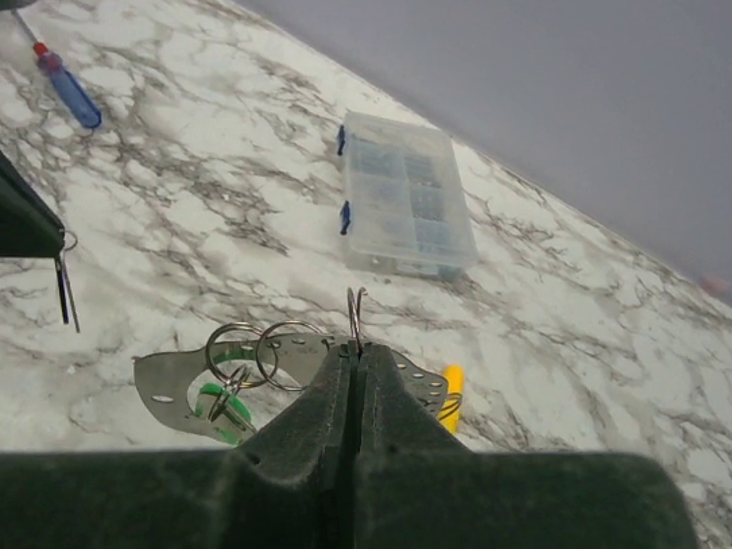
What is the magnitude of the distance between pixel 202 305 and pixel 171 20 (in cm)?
43.0

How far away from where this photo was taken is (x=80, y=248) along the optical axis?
0.463 metres

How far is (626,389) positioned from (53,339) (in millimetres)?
545

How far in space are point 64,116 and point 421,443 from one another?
0.591 meters

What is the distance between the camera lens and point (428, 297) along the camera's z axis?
546 millimetres

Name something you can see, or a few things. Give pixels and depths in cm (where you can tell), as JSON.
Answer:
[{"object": "grey strap", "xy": [167, 379]}, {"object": "key", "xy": [65, 285], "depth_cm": 43.6}]

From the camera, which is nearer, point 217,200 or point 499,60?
point 217,200

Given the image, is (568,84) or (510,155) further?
(510,155)

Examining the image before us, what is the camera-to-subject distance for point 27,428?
371 mm

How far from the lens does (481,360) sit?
0.519 meters

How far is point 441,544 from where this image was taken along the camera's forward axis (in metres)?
0.029

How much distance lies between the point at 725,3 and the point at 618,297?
12.81 inches

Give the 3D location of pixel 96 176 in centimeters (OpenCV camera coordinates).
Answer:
(-25.6, -9.3, 51.2)

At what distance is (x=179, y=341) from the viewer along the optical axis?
0.440m

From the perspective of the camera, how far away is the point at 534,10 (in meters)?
0.593

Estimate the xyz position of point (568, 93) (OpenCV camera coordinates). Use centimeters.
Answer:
(24.6, -21.9, 63.4)

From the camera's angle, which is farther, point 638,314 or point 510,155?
point 510,155

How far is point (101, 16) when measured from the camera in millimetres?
652
